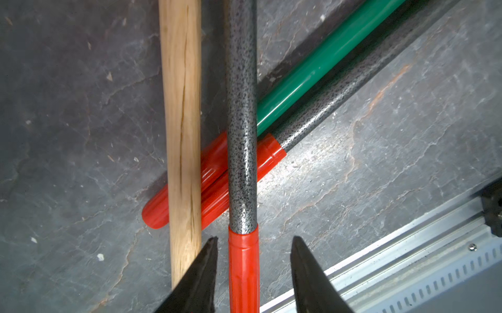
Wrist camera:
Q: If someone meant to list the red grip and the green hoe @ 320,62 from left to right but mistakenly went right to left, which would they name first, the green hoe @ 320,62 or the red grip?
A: The green hoe.
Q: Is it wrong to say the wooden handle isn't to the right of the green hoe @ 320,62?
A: No.
